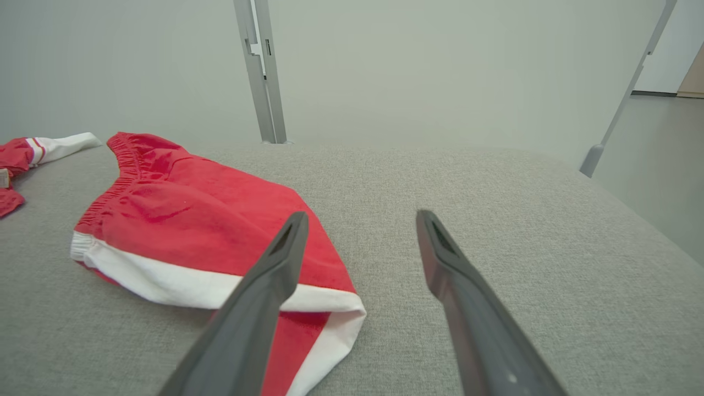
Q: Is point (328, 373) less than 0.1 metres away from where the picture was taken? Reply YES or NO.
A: NO
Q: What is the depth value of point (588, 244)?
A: around 0.258 metres
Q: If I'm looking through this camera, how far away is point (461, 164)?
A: around 0.399 metres
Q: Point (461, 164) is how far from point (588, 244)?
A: around 0.183 metres
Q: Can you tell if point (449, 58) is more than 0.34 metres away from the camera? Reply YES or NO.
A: YES
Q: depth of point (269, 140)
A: around 0.813 metres
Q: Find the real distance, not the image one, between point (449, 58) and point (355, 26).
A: around 0.246 metres
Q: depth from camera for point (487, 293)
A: around 0.070 metres
